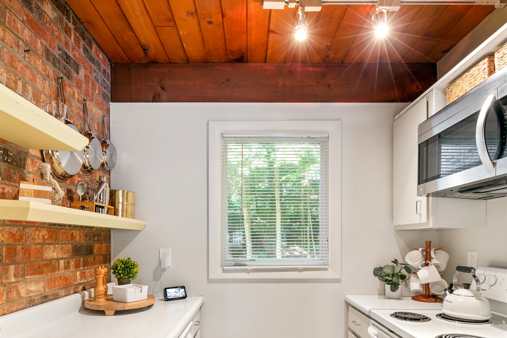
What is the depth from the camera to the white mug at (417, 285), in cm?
265.4
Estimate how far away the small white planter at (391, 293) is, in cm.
265.6
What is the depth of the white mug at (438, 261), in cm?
259.4
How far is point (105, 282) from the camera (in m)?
2.26
